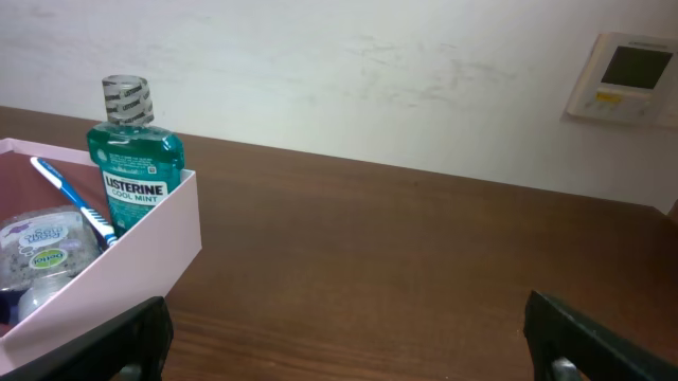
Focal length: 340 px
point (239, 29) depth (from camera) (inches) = 21
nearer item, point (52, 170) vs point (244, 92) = point (52, 170)
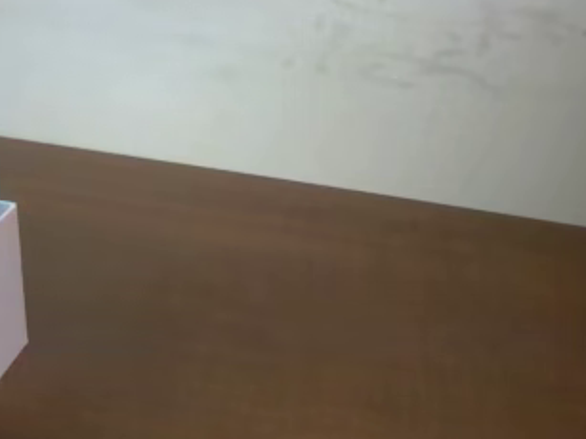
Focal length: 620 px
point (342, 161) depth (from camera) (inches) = 24
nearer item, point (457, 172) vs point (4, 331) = point (4, 331)
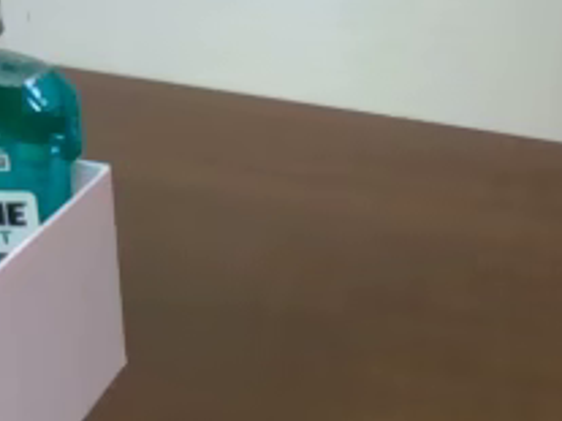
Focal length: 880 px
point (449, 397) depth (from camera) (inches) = 15
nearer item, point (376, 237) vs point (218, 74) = point (376, 237)
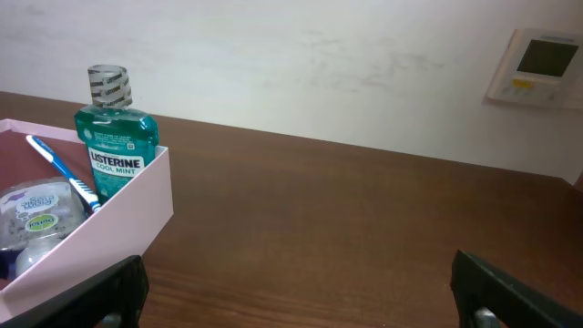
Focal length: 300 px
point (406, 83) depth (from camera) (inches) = 22
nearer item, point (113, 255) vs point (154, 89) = point (113, 255)
